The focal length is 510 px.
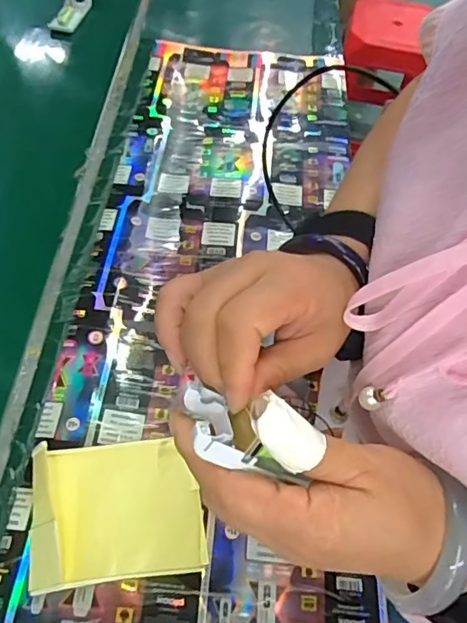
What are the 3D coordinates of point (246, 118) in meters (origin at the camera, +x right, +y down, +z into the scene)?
(0.018, -0.281, 0.756)

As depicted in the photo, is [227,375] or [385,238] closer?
[227,375]

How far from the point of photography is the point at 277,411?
0.710ft

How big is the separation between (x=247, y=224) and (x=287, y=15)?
485 millimetres

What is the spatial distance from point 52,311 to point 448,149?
1.423 ft

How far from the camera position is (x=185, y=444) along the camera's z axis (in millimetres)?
237

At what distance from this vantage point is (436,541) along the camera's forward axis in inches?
8.72

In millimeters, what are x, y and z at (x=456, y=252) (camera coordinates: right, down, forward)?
(94, -25, 220)

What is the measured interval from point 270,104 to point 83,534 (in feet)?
2.042

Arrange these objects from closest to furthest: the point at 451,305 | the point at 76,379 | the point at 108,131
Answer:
the point at 451,305
the point at 76,379
the point at 108,131

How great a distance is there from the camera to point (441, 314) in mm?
233

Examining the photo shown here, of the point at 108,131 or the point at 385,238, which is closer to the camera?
the point at 385,238

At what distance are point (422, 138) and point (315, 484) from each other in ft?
0.566

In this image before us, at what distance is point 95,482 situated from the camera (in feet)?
1.414

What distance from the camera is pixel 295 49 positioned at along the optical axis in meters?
0.849

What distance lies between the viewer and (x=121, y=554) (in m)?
0.404

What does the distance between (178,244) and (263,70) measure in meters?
0.372

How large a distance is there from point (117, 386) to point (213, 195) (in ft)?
0.937

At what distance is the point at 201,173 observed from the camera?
682 mm

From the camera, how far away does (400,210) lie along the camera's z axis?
26.7 centimetres

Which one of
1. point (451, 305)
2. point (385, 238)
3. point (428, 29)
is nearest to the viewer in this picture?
point (451, 305)

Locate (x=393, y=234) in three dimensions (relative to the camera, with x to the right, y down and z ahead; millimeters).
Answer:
(83, -40, 271)
